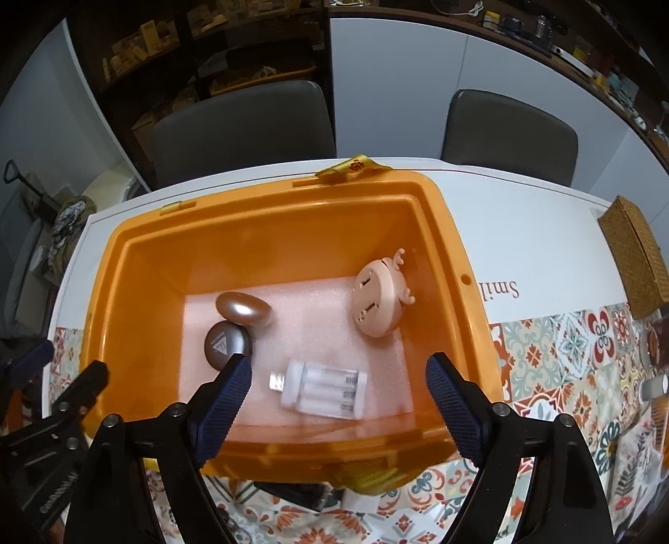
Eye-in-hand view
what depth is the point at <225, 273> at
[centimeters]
25.5
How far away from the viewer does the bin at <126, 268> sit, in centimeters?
18.0
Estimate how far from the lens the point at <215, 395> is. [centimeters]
8.1
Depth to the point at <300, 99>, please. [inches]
14.6
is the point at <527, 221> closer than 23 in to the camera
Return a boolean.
true
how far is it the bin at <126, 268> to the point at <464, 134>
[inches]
20.7
